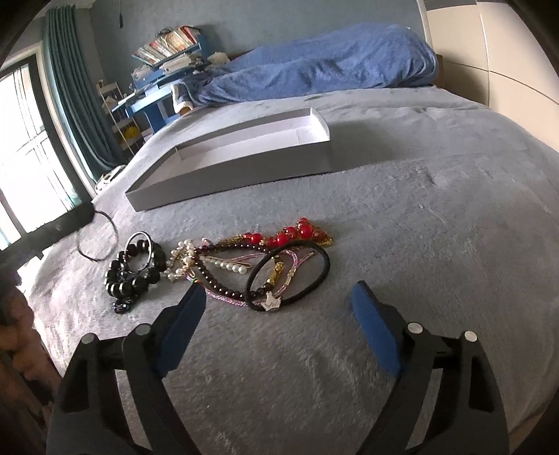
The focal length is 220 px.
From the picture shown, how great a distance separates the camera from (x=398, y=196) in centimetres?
17.1

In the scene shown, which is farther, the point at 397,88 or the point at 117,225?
the point at 397,88

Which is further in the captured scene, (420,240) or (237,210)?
(237,210)

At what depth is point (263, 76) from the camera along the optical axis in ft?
2.874

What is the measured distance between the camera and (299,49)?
865 mm

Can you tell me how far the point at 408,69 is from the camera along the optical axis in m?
0.598

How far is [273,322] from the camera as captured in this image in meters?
0.117

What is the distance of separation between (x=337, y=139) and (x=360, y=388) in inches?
12.34

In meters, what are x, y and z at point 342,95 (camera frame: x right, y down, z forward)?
(0.220, -0.445, 0.591)

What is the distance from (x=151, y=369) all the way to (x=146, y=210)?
0.285 meters

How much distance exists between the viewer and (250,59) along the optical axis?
1.002m

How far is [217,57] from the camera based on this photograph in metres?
1.272

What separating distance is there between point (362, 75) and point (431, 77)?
0.349 m

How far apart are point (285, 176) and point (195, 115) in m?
0.858

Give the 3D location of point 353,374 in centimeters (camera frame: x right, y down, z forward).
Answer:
(3.8, 7.1, 8.3)

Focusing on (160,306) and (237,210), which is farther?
(237,210)

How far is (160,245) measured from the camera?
0.670 feet
